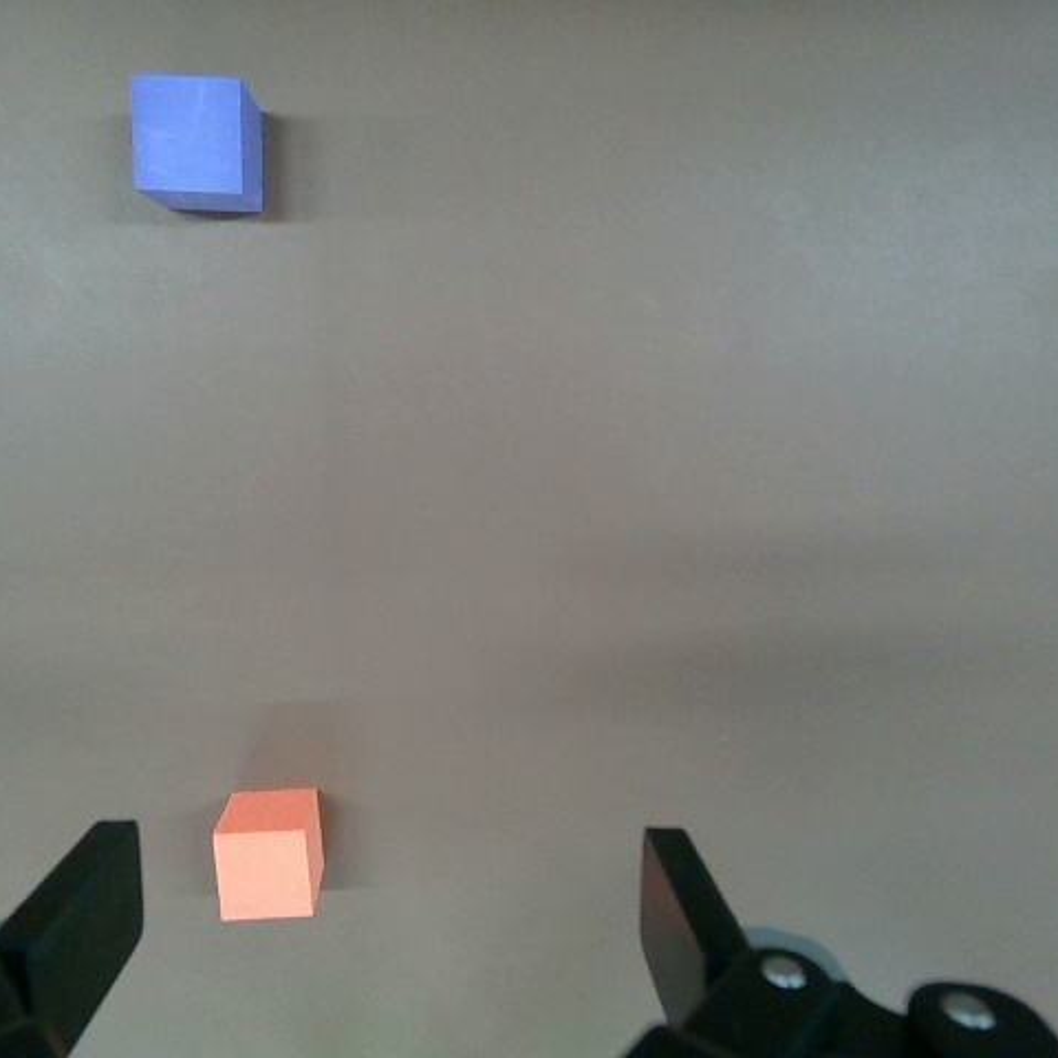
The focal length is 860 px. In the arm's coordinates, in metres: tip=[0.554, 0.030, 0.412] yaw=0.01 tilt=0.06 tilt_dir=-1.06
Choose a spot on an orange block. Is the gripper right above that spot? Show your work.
Orange block: at (267, 856)
Spot straight below the gripper: (416, 520)
Offset right in the picture ≈ -0.101 m
Offset up in the picture ≈ -0.211 m
Picture right, in the arm's axes = (cos(yaw), sin(yaw)) = (cos(0.01), sin(0.01)) = (1.000, 0.010)
Picture up, in the arm's axes = (-sin(yaw), cos(yaw)) = (-0.010, 1.000)
Move = offset right × picture right + offset up × picture up = -0.101 × (1.000, 0.010) + (-0.211) × (-0.010, 1.000) = (-0.099, -0.212) m
Goal = tip + move = (0.554, 0.030) + (-0.099, -0.212) = (0.455, -0.182) m
Distance to move = √((-0.099)² + (-0.212)²) = 0.234 m
Lined up (within 0.02 m)? 0.234 ≥ 0.02, so no
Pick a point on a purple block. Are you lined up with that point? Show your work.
Purple block: at (195, 142)
Spot straight below the gripper: (416, 520)
Offset right in the picture ≈ -0.117 m
Offset up in the picture ≈ 0.222 m
Picture right, in the arm's axes = (cos(yaw), sin(yaw)) = (cos(0.01), sin(0.01)) = (1.000, 0.010)
Picture up, in the arm's axes = (-sin(yaw), cos(yaw)) = (-0.010, 1.000)
Move = offset right × picture right + offset up × picture up = -0.117 × (1.000, 0.010) + 0.222 × (-0.010, 1.000) = (-0.119, 0.221) m
Goal = tip + move = (0.554, 0.030) + (-0.119, 0.221) = (0.435, 0.251) m
Distance to move = √((-0.119)² + 0.221²) = 0.251 m
Lined up (within 0.02 m)? 0.251 ≥ 0.02, so no
